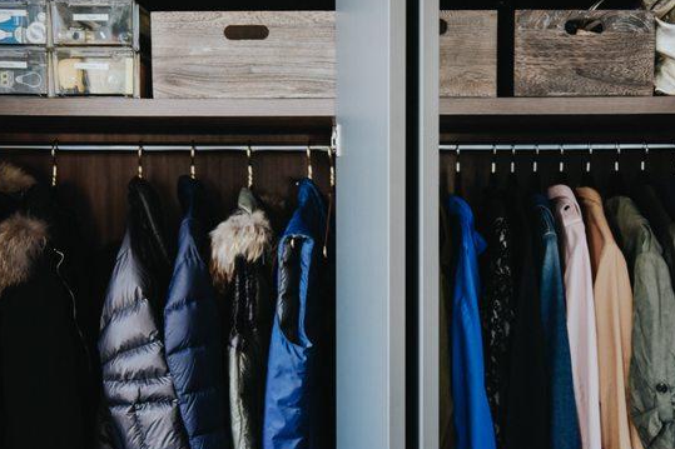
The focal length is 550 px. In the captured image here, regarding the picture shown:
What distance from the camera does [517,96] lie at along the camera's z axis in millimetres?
1118

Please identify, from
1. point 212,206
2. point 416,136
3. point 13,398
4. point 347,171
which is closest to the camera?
point 416,136

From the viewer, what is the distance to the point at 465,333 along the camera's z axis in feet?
3.39

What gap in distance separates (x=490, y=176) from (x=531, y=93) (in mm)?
324

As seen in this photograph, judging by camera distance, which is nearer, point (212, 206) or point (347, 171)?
point (347, 171)

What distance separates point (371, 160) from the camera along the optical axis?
0.62 metres

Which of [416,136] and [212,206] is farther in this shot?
[212,206]

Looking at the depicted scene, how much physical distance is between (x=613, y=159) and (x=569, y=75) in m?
0.45

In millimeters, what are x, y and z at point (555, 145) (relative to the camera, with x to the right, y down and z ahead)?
(526, -191, 1309)

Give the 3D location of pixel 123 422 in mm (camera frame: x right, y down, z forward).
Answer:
(-418, 387, 1079)

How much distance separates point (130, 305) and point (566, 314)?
86 centimetres

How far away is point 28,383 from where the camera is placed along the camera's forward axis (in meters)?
1.09

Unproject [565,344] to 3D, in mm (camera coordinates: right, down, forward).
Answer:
(438, 231, 1046)

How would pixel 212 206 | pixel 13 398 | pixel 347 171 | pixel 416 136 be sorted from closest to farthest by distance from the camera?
pixel 416 136 < pixel 347 171 < pixel 13 398 < pixel 212 206

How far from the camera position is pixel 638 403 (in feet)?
3.56

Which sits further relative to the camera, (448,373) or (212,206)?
(212,206)

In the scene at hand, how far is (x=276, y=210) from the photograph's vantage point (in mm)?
1380

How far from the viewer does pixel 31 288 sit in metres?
1.10

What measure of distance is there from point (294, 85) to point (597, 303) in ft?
2.54

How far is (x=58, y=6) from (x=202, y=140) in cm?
45

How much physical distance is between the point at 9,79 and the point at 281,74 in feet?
1.90

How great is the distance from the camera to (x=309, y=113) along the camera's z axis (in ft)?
3.73

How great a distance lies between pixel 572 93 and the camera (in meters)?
1.12
